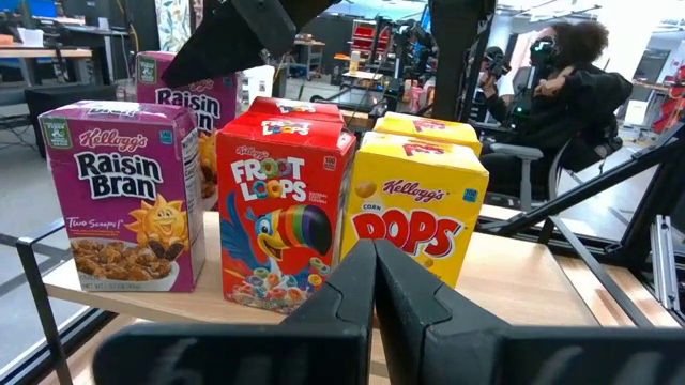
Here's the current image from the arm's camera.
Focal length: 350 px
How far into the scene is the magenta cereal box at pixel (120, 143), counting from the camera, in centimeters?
About 19.9 centimeters.
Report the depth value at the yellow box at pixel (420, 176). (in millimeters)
About 189 millimeters.
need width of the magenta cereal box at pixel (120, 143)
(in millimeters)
About 85 millimeters.
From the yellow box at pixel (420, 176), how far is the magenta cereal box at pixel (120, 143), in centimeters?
About 17.2 centimeters.
